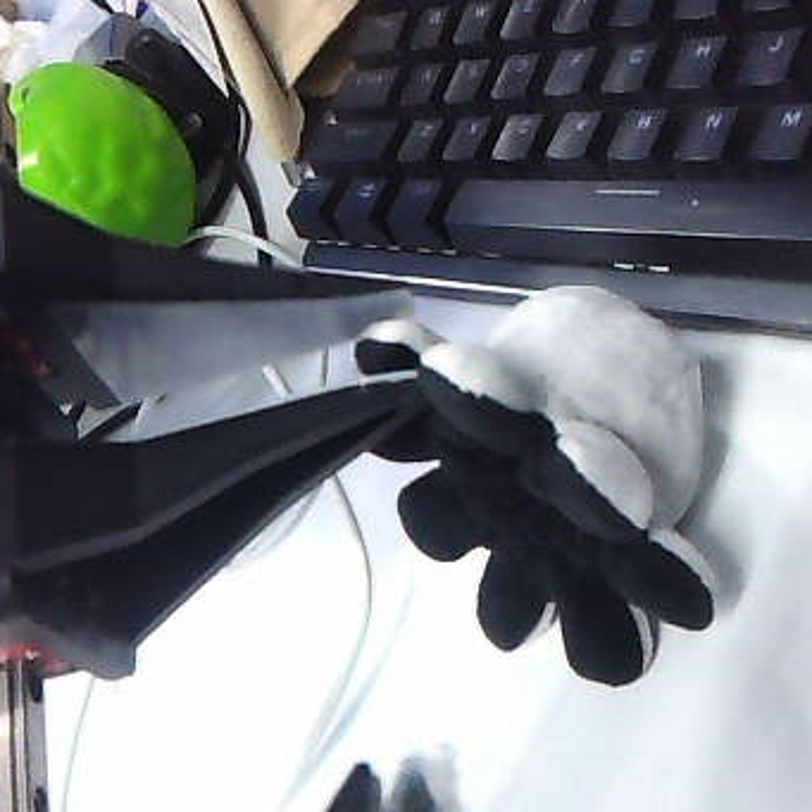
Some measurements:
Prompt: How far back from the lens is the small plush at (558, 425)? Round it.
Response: 21 cm

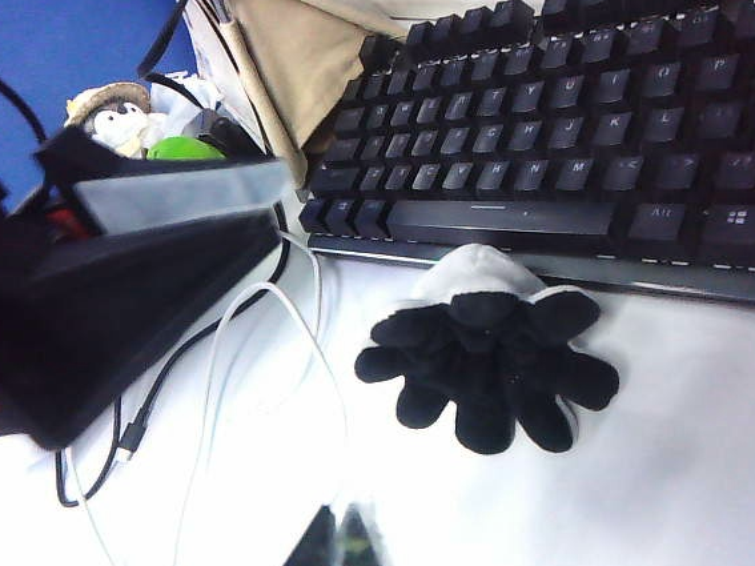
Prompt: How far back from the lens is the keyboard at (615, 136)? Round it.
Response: 23 cm

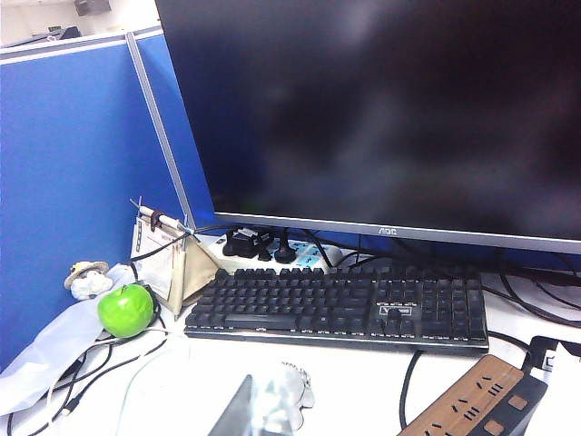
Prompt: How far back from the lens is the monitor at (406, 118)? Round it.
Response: 47 cm

